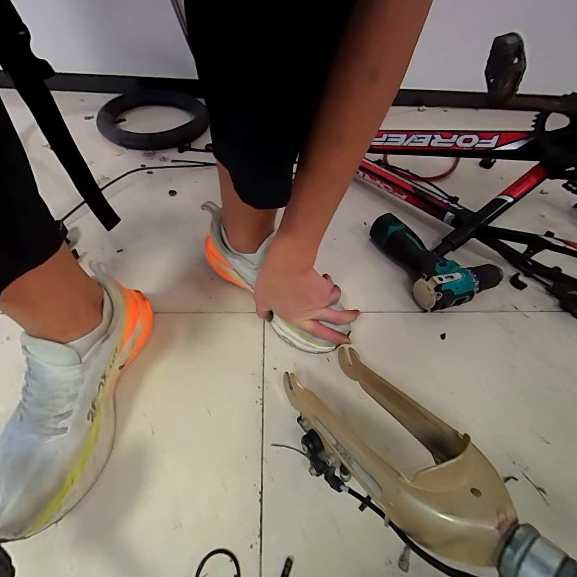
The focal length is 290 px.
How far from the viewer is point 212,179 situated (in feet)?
2.145

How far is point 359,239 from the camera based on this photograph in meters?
0.574

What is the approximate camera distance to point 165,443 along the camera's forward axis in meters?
0.350

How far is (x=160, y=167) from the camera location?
68.1 cm

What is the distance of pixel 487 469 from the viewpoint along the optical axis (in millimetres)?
230

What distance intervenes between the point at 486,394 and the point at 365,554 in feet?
0.833

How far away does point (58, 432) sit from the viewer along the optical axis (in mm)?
289

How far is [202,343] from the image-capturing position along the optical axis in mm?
428

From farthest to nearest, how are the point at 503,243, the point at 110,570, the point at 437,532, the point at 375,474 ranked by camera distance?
the point at 503,243, the point at 110,570, the point at 375,474, the point at 437,532

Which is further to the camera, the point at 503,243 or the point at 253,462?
the point at 503,243

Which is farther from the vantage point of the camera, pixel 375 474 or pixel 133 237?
pixel 133 237

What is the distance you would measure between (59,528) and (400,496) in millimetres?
346

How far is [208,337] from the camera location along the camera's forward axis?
0.436 metres

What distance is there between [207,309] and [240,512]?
0.269 metres

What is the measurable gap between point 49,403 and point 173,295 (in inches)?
8.67

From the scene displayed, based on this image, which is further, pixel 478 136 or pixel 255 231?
pixel 478 136

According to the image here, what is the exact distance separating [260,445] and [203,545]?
0.347 feet

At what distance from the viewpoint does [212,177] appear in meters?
0.656

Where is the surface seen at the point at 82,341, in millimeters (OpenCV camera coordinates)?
(-216, 55, 302)

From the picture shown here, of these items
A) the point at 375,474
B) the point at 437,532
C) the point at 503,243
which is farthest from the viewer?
the point at 503,243

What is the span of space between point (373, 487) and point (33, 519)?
1.008ft

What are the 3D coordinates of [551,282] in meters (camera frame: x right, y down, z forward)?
(0.462, -0.011, 0.507)

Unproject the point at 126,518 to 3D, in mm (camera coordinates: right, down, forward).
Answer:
(-173, 245, 309)
